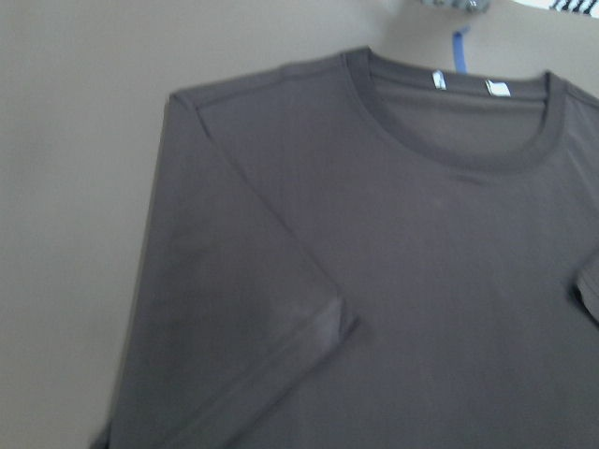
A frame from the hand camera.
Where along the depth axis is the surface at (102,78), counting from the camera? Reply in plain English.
From the lens, the surface at (102,78) is about 30.9 cm away.
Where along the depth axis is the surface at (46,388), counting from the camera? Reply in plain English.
From the lens, the surface at (46,388) is about 23.0 cm away.
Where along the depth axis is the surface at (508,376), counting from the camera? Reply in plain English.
From the lens, the surface at (508,376) is about 27.7 cm away.
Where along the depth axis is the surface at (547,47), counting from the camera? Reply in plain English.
From the lens, the surface at (547,47) is about 40.8 cm away.
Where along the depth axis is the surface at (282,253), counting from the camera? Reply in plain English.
From the lens, the surface at (282,253) is about 28.2 cm away.
